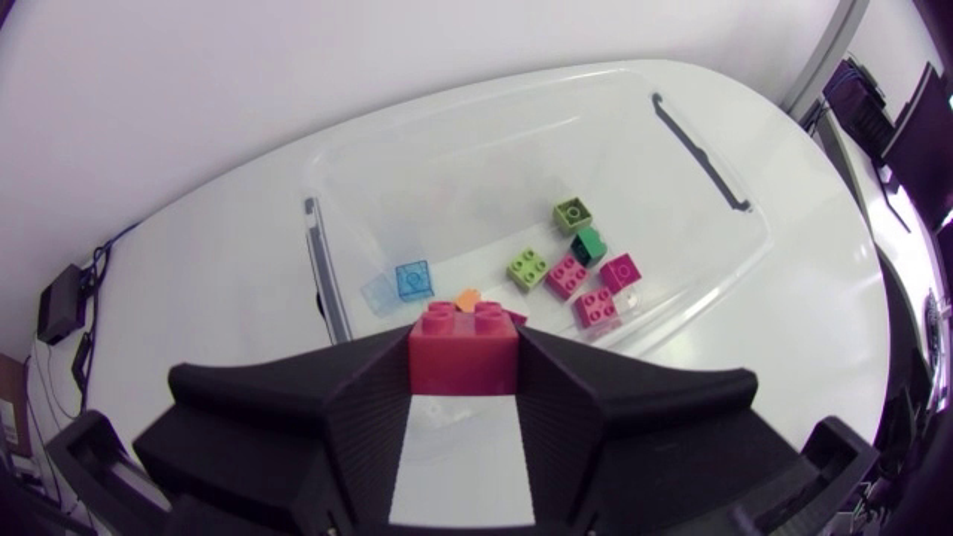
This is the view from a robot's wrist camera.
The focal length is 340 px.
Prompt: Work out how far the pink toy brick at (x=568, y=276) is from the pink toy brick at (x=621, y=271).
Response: About 59 mm

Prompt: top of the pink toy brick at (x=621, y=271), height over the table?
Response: About 29 mm

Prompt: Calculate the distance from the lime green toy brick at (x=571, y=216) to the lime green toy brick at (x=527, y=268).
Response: About 76 mm

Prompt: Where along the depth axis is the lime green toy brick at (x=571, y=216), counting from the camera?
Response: About 342 mm

